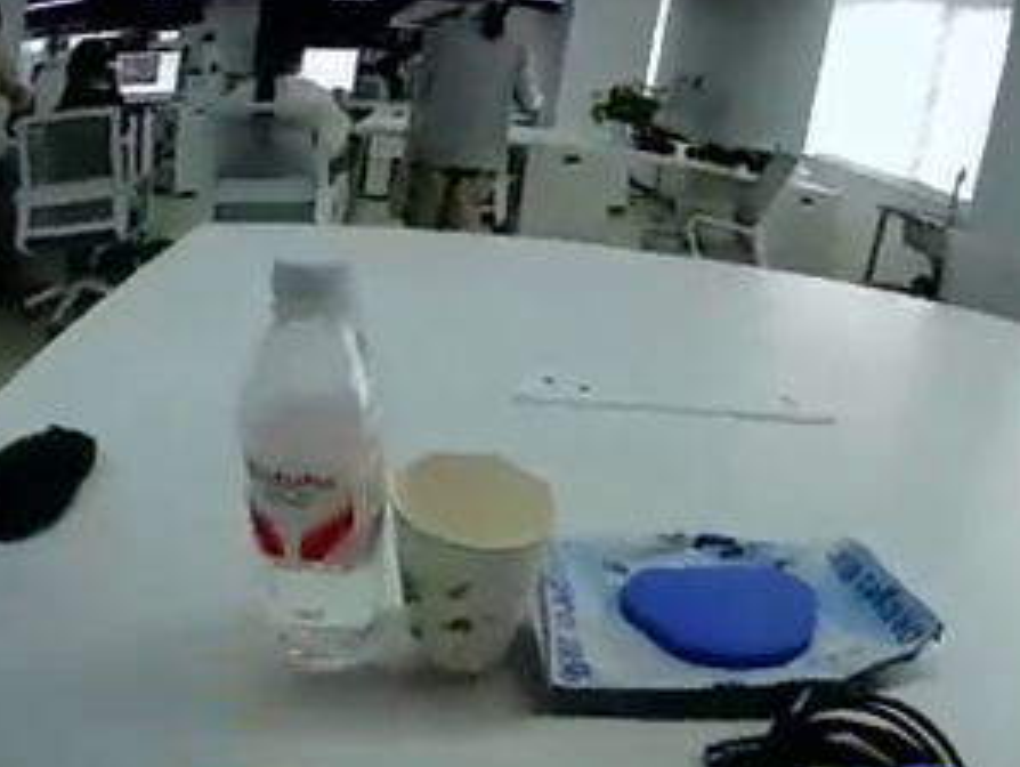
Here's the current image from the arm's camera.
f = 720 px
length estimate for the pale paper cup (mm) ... 94
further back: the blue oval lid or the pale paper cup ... blue oval lid
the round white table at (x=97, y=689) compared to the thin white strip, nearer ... round white table
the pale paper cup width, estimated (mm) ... 54
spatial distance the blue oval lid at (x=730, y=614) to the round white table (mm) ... 304
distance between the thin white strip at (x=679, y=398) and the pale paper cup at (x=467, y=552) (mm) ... 382
